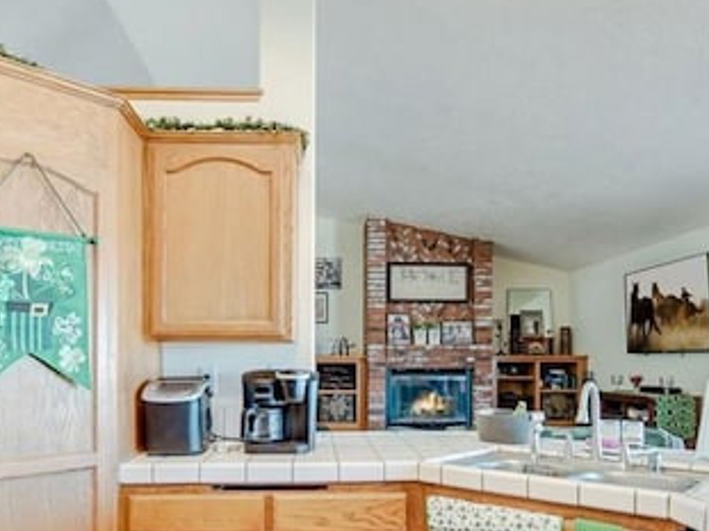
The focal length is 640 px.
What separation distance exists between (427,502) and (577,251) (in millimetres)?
5671

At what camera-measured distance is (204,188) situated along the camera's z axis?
8.07 ft

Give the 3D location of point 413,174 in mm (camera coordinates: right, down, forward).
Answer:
(520, -772, 5698)

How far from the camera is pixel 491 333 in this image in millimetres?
7581

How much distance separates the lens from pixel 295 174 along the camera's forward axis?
8.23 feet

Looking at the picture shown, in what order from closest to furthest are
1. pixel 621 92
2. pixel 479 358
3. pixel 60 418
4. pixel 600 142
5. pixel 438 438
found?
pixel 60 418
pixel 438 438
pixel 621 92
pixel 600 142
pixel 479 358

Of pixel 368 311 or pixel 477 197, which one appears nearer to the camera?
pixel 477 197

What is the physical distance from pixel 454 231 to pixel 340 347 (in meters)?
1.93

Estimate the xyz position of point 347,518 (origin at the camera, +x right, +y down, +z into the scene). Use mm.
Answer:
(-22, 844, 2037)

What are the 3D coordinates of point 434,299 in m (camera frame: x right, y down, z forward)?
(0.95, 0.44, 7.60)

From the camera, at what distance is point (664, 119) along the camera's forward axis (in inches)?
142

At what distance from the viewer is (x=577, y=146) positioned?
4.25m

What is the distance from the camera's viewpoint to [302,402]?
2300 mm

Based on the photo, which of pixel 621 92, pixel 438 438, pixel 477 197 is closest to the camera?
pixel 438 438

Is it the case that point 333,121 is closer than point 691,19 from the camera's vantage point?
No

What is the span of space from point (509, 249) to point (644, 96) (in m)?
4.55

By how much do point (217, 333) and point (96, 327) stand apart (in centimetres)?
52

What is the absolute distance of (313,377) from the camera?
94.1 inches

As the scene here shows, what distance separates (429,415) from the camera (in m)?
7.33

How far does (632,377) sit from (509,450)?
16.2ft

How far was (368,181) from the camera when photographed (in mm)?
6217

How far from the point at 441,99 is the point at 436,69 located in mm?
392

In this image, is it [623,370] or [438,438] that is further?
[623,370]
